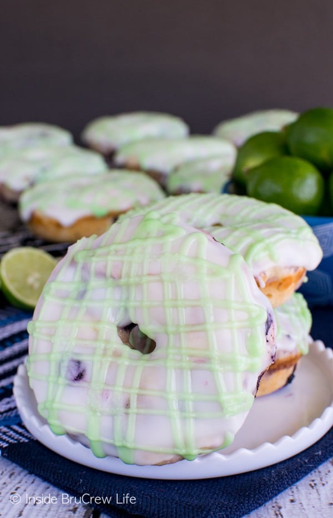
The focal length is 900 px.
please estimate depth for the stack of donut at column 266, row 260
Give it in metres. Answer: 0.379m
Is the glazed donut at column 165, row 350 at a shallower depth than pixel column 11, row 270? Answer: yes
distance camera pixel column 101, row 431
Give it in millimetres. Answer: 338mm
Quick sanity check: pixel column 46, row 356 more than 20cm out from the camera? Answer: yes
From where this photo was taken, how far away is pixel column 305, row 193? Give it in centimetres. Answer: 47.2cm
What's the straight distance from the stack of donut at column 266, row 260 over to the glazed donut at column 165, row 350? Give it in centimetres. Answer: 6.9cm
